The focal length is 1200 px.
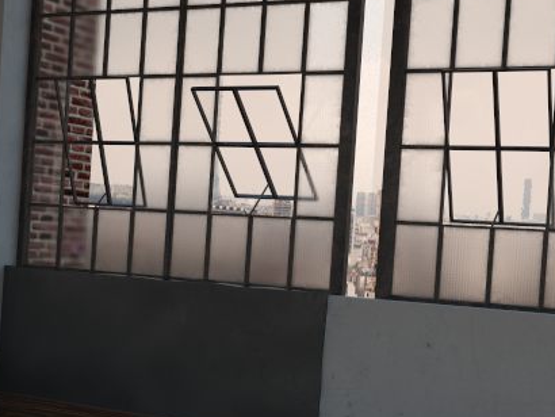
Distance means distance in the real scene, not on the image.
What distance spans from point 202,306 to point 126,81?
1.61m

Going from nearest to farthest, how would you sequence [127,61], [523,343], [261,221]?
[523,343]
[261,221]
[127,61]

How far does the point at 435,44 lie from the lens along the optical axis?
7.19 meters

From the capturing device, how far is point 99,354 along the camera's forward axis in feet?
26.2

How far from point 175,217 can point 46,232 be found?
3.57 feet

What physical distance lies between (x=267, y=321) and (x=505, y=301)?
146 cm

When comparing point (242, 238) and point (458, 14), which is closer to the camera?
point (458, 14)

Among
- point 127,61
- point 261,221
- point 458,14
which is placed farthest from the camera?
point 127,61

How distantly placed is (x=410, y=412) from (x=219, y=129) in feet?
7.15

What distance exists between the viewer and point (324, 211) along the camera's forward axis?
7.46 meters

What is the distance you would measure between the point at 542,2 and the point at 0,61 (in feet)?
12.1

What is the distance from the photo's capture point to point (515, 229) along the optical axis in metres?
6.89

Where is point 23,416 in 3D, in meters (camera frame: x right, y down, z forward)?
(-1.59, 1.30, 7.38)

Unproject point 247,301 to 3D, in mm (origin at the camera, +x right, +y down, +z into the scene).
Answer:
(-192, 581, 7495)

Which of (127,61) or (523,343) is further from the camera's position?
(127,61)

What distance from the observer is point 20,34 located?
850 cm

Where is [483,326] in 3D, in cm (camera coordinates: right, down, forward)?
(115, 67, 680)

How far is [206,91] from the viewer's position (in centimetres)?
755

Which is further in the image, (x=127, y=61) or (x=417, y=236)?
(x=127, y=61)

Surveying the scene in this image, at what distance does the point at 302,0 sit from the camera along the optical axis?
760 centimetres

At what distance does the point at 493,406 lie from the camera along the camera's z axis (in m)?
6.74

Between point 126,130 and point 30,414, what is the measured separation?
6.67ft

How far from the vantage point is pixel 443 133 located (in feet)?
23.4
